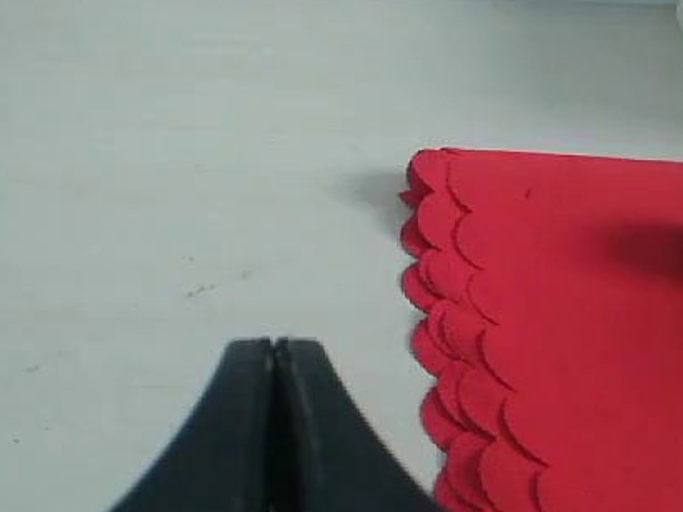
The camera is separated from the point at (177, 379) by 33.5cm.
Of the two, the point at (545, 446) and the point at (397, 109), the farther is the point at (397, 109).
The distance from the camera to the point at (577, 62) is 58.9cm.
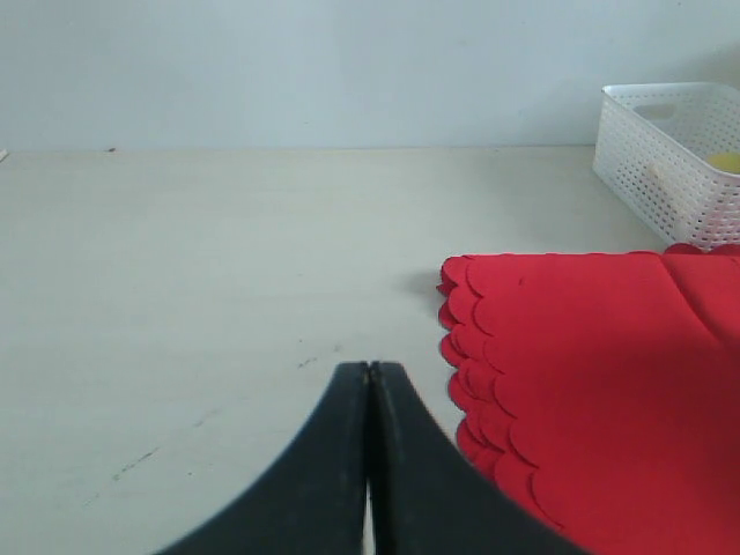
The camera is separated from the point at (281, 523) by 6.3cm.
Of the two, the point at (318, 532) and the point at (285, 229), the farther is the point at (285, 229).
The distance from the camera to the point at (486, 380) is 37.3cm.
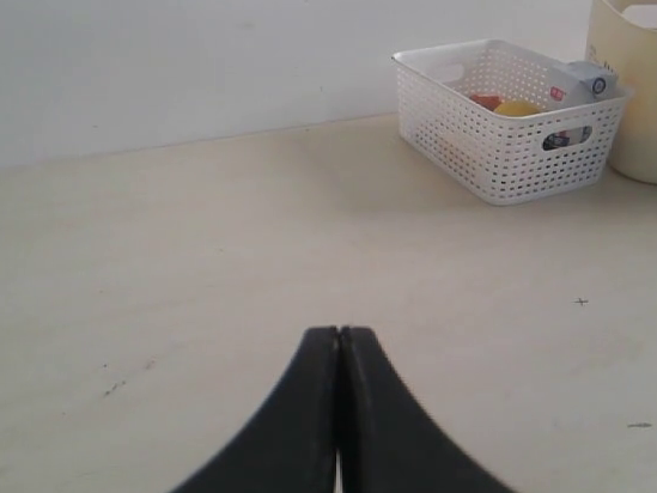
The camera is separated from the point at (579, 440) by 32.9cm.
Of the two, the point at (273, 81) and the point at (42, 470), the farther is the point at (273, 81).
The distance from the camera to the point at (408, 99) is 62.5cm.
